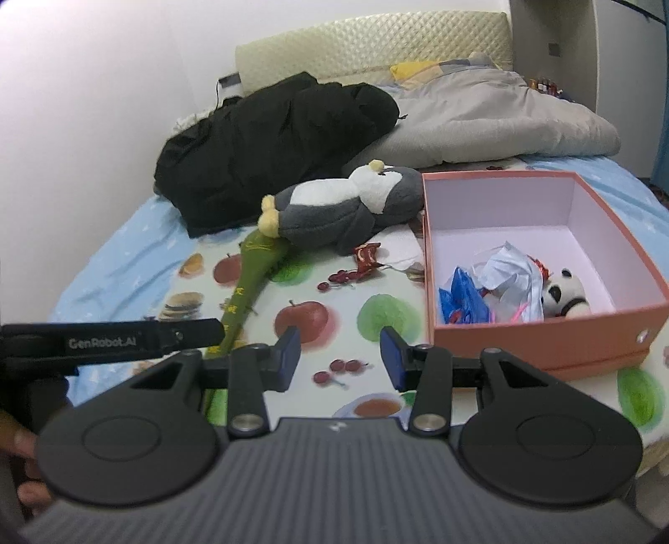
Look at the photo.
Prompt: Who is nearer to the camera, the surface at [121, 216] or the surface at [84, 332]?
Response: surface at [84, 332]

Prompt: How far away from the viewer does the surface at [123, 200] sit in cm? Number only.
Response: 140

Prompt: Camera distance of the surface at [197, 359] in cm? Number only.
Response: 8

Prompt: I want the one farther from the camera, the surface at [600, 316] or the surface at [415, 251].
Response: surface at [415, 251]

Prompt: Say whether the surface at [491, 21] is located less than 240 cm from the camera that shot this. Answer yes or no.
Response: yes

